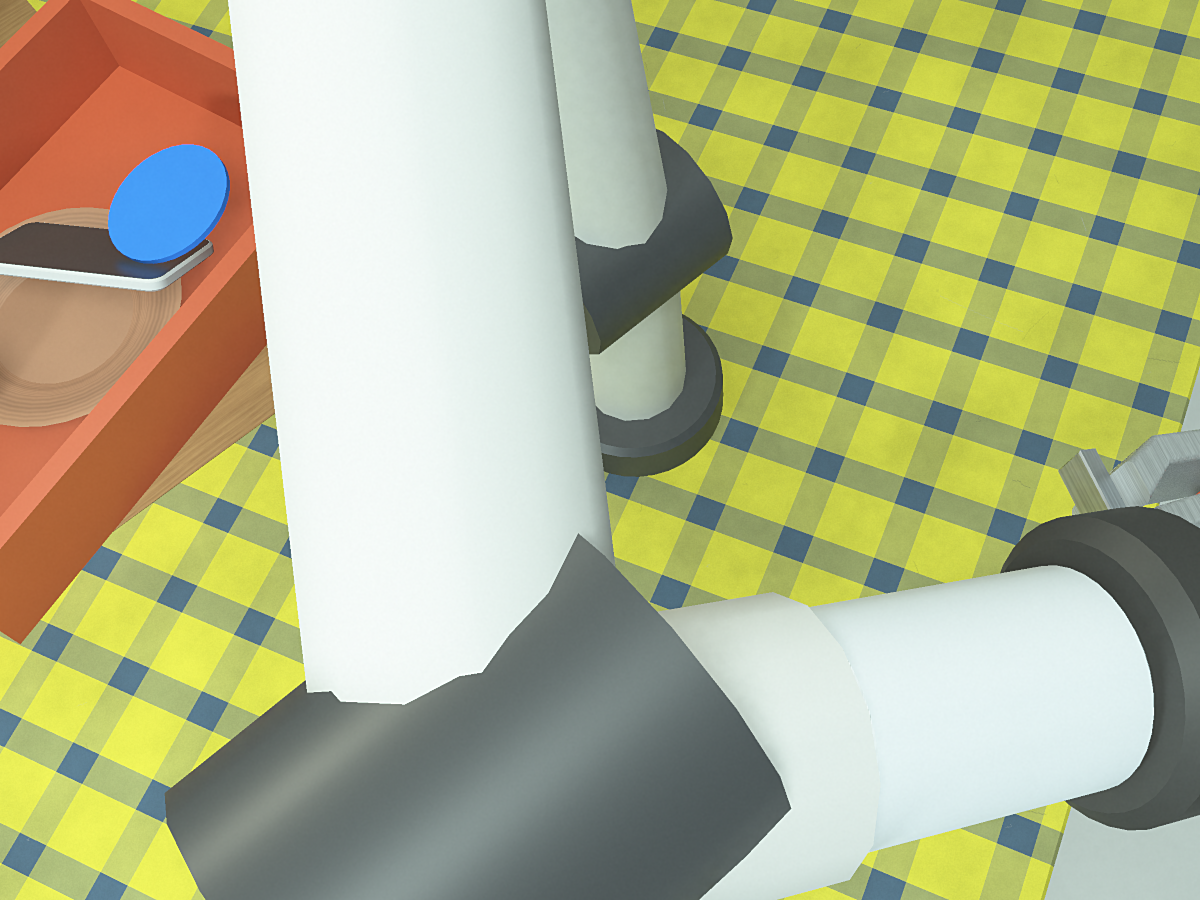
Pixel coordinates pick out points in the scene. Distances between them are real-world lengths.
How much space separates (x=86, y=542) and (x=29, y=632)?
0.062 m

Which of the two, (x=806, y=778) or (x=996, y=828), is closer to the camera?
(x=806, y=778)

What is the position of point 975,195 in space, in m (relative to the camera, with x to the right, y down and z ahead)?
(0.244, -0.166, 0.883)

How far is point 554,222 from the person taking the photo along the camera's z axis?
0.826 feet

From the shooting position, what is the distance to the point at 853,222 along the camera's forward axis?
88.3 cm

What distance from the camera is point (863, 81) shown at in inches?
36.70

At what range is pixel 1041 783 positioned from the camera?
0.943 feet

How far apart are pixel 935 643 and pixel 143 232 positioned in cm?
69.8

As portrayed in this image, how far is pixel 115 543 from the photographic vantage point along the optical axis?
83.0 centimetres

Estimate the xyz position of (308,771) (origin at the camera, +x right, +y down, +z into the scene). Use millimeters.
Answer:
(-49, 54, 230)

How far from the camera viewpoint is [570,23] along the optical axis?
0.529 meters

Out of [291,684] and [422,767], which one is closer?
[422,767]

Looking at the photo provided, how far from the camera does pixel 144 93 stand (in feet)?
3.225

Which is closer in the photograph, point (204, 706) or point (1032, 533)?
point (1032, 533)

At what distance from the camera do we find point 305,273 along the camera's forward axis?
24.0 cm

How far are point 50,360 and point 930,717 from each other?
0.753 metres

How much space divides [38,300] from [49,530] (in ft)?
0.662

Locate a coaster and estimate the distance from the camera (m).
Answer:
(169,204), 0.857 m
